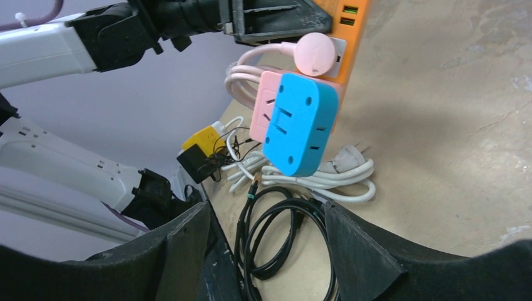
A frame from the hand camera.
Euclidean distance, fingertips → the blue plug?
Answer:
61 millimetres
